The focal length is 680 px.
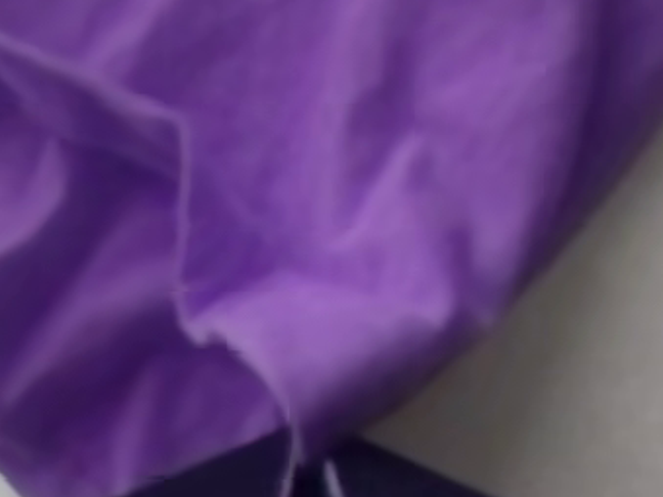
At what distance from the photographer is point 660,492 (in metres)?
0.115

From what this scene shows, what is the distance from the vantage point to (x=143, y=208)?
13.2 centimetres

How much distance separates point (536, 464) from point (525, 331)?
0.084 ft

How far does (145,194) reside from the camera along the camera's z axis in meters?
0.133

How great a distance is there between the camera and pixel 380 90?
0.415 ft

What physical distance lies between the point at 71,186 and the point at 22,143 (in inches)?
0.79

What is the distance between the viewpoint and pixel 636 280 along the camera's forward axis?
0.124 m

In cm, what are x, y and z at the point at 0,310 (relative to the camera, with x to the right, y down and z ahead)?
(-6.6, 1.2, 12.3)

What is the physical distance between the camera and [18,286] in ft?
0.406

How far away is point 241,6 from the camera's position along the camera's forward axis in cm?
13.7

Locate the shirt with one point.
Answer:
(390,24)

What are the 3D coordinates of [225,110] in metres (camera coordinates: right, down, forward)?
(-0.021, -0.028, 0.132)

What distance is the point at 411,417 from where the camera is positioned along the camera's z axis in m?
0.124
